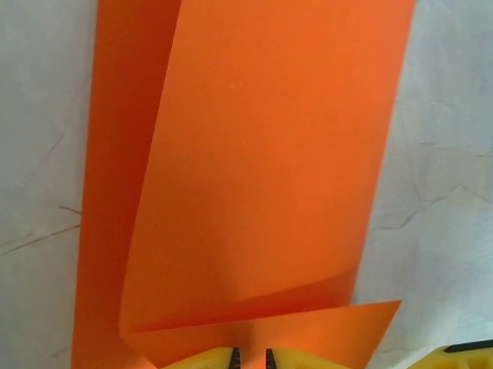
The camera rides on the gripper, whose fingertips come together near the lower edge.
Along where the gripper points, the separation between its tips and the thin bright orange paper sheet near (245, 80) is 3.2 cm.
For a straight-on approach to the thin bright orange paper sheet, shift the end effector 0.2 cm left and 5.9 cm up.
